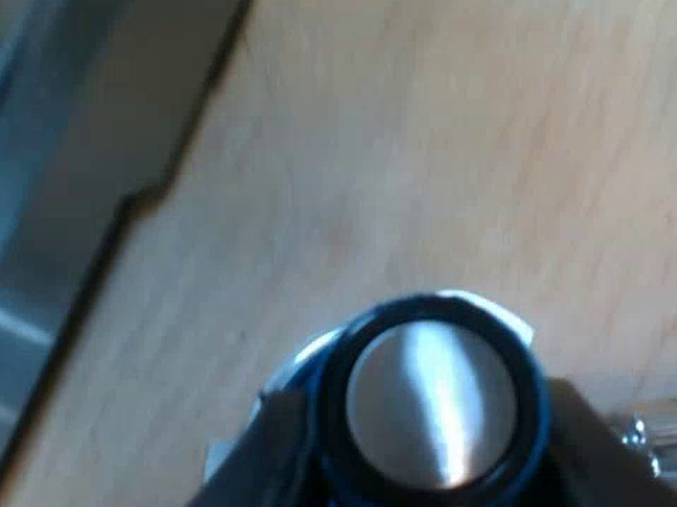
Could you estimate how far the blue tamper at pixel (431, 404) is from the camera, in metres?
Close to 0.09 m.

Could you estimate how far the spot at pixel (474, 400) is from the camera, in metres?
Close to 0.09 m.

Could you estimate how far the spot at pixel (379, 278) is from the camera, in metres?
Close to 0.22 m.

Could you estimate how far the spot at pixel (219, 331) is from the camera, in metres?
Close to 0.22 m.

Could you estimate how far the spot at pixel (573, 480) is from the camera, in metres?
Close to 0.09 m.

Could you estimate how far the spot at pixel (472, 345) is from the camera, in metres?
Close to 0.09 m.

